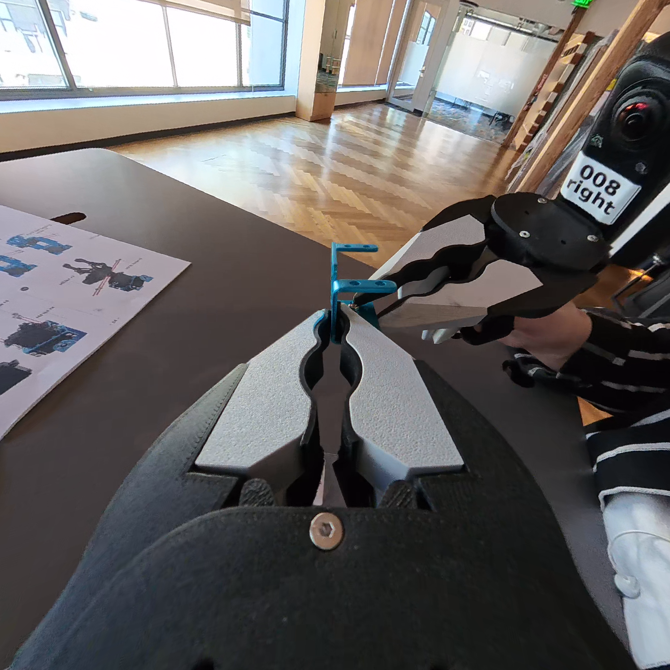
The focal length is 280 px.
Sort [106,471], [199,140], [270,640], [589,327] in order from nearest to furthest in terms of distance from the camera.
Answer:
[270,640] < [106,471] < [589,327] < [199,140]

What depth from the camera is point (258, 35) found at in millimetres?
4104

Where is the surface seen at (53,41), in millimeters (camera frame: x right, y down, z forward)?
(-2375, -2484, 2375)

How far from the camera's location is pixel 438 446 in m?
0.069

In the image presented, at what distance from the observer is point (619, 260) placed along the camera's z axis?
3.547 metres

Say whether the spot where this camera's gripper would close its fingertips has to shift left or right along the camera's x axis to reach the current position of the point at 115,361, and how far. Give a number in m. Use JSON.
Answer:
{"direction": "left", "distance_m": 0.172}

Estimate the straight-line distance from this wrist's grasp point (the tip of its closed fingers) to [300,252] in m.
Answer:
0.252

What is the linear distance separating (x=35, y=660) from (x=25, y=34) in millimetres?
4111

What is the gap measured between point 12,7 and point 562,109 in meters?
6.105

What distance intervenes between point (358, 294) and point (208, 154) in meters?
3.927

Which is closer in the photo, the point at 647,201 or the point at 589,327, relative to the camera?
the point at 647,201

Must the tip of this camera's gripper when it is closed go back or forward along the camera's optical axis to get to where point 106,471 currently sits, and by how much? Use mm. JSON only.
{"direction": "forward", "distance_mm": 20}

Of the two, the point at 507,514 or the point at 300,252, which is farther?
the point at 300,252

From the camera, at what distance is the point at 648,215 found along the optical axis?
3.277m

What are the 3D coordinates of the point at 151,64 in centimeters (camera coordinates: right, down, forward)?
(-203.3, -299.1, 311.1)

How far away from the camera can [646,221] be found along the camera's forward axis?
3266mm

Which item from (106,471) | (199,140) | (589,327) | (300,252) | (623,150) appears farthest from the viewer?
(199,140)

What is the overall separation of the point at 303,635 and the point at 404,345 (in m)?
0.274

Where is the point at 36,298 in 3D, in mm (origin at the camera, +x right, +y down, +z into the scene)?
(-259, -32, 244)

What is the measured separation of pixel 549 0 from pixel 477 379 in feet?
26.726

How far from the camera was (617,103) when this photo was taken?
0.135m

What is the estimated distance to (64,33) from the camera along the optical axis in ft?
7.987

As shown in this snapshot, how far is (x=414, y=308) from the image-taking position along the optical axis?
5.91 inches

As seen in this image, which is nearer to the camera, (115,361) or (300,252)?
(115,361)

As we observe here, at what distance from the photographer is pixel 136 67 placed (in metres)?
3.007

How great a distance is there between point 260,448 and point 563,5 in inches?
328.03

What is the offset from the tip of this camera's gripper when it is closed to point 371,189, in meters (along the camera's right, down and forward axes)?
(0.461, -1.825, 3.396)
